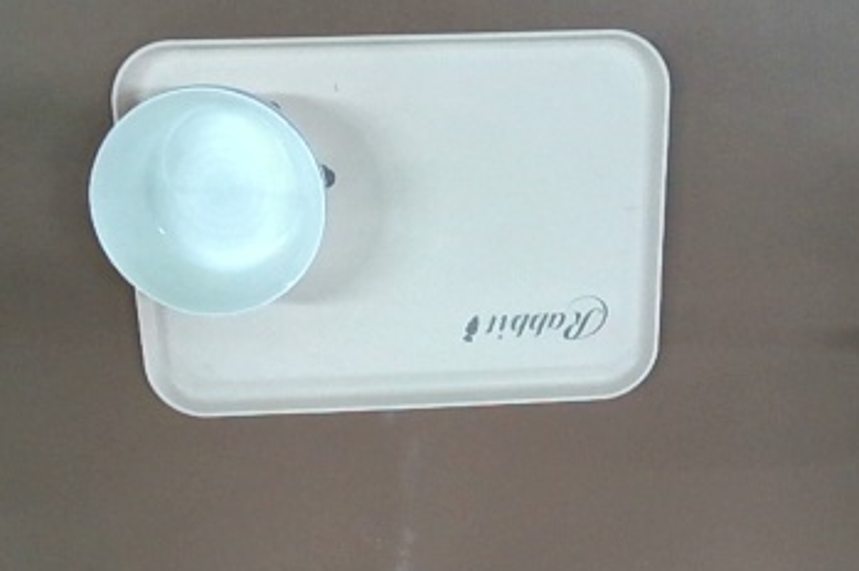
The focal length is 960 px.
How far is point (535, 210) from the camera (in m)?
0.555
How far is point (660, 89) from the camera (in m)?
0.536
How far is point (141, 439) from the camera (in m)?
0.587
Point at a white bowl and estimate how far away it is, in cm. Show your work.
Location: (205, 185)
Edge pixels: (89, 200), (323, 200)
Span in the image = 323 − 89 = 234 px
True span ≈ 11.8 cm
Distance = focal length × true span ÷ span in the image = 960 × 11.8 ÷ 234 = 48.4 cm
